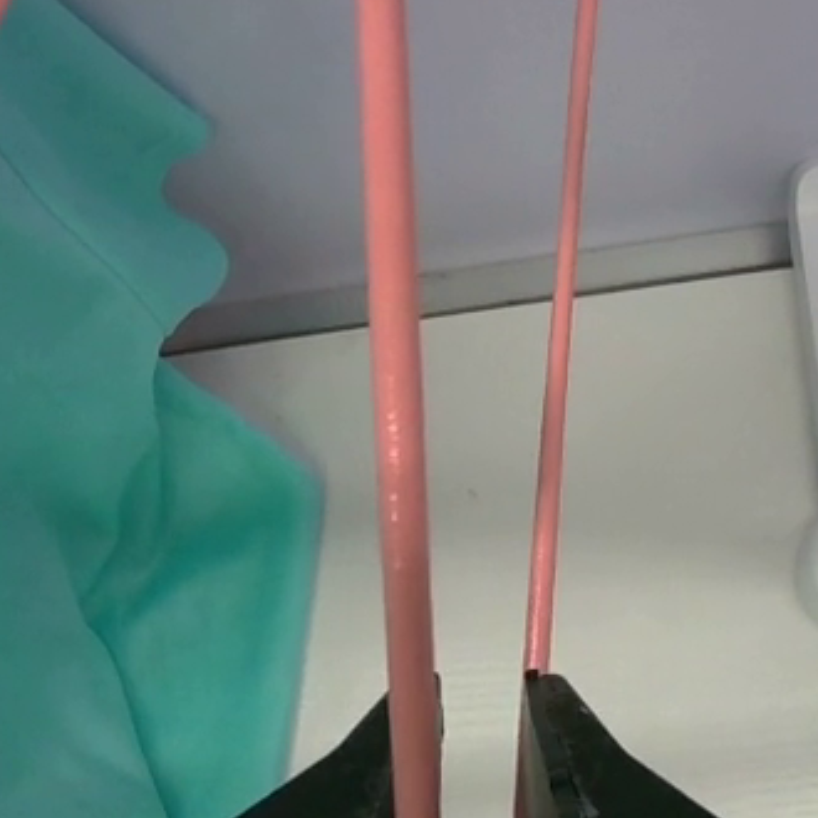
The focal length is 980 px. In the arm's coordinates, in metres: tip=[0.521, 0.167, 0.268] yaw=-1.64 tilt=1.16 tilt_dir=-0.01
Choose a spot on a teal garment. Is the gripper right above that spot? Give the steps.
Teal garment: pixel (6, 578)
Spot straight below the gripper: (580, 798)
Error right in the image: about -0.215 m
Error up in the image: about 0.079 m
Image right, in the arm's axes = (cos(yaw), sin(yaw)) = (cos(-1.64), sin(-1.64)) = (-0.069, -0.998)
Image up, in the arm's axes = (-sin(yaw), cos(yaw)) = (0.998, -0.069)
Move = error right * image right + error up * image up = -0.215 * (-0.069, -0.998) + 0.079 * (0.998, -0.069) = (0.094, 0.209) m
New position = tip + move = (0.521, 0.167) + (0.094, 0.209) = (0.615, 0.376) m
Distance to move = sqrt(0.094^2 + 0.209^2) = 0.229 m
Lined up (within 0.02 m)? 0.229 >= 0.02, so no
